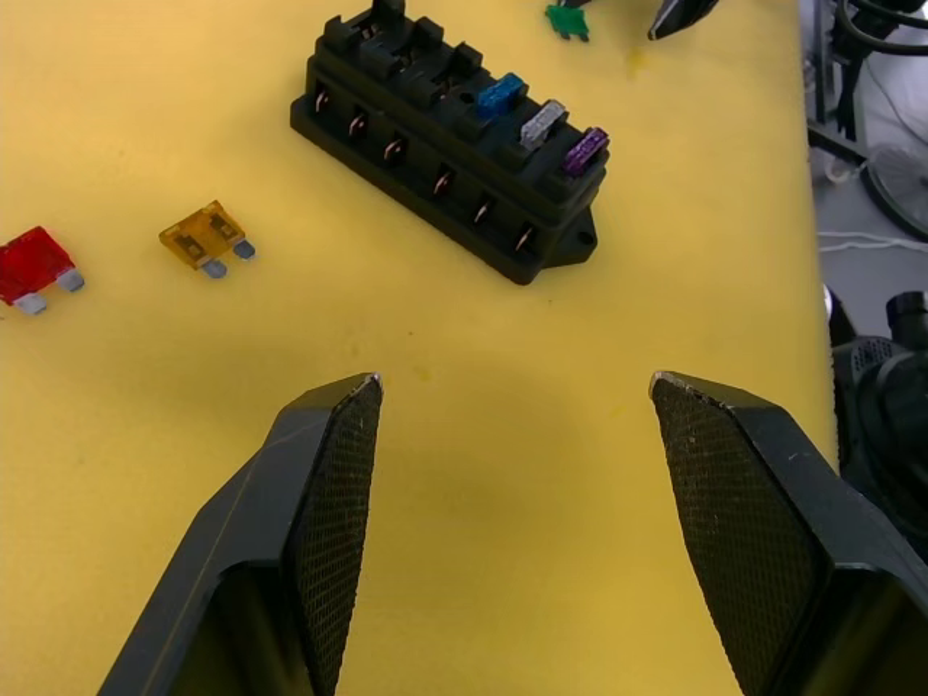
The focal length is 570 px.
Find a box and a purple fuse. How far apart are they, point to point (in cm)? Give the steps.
Box: at (444, 147), depth: about 16.6 cm
Purple fuse: at (583, 150), depth: about 15.9 cm
Difference across the image: about 3.9 cm
Depth difference = 16.6 - 15.9 = 0.7 cm
Straight-line distance = sqrt(difference across the image^2 + depth difference^2) = sqrt(3.9^2 + 0.7^2) = 4.0 cm
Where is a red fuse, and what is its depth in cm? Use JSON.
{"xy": [35, 267], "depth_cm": 13.9}
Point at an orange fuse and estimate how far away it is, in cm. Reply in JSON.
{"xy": [205, 237], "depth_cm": 15.6}
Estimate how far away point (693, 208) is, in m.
0.220
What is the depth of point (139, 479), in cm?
12.8
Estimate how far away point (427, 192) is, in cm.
17.5
